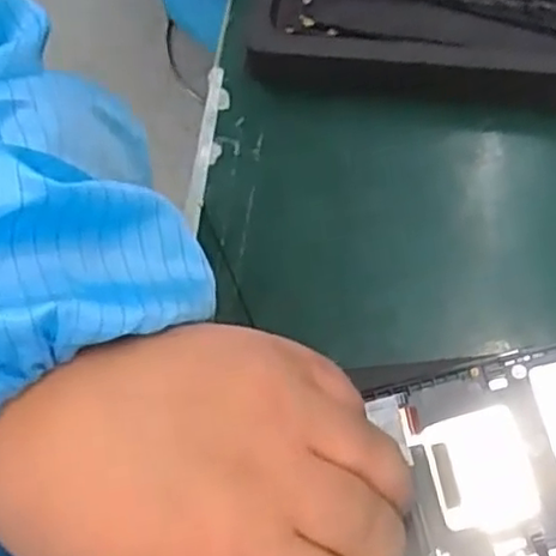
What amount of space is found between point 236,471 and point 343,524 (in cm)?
2.9

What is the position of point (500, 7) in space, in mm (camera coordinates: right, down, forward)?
(94, -114, 317)

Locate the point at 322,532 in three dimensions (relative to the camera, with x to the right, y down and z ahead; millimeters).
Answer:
(11, 61, 183)

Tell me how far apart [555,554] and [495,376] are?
0.055m

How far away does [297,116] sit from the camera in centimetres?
31.6

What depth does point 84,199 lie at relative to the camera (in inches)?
7.89

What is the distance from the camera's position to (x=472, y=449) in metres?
0.231

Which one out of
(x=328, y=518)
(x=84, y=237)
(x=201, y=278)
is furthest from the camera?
(x=201, y=278)

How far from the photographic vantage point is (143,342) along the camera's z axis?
0.200 metres

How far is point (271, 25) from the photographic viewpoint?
317 mm

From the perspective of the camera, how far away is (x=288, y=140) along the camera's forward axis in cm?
31.5

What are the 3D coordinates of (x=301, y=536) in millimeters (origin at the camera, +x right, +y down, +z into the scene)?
(6, 61, 181)

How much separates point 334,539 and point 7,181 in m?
0.114

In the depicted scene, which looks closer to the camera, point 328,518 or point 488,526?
point 328,518

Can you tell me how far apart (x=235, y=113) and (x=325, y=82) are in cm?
4.0

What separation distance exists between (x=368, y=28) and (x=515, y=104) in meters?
0.072

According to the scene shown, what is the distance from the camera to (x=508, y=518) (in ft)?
0.727

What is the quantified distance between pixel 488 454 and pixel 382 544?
5.6 cm

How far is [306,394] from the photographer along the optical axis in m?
0.200

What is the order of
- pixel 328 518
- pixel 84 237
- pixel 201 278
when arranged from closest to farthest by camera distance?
pixel 328 518
pixel 84 237
pixel 201 278

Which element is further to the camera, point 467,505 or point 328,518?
point 467,505

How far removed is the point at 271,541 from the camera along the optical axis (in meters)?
0.178
